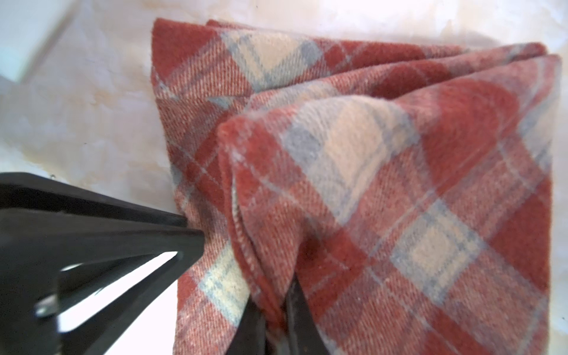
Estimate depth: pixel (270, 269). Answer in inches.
Pixel (270, 269) lies at roughly 3.2 in from the camera.
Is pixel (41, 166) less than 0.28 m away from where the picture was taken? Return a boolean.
True
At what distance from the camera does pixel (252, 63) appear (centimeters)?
The distance from the camera to pixel (252, 63) is 11.7 cm.
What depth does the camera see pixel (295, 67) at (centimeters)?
The distance from the camera to pixel (295, 67) is 12.3 cm.
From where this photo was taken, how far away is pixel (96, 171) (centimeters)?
The range from the camera to pixel (96, 171) is 14.4 cm.
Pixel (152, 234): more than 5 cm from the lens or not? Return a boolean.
True
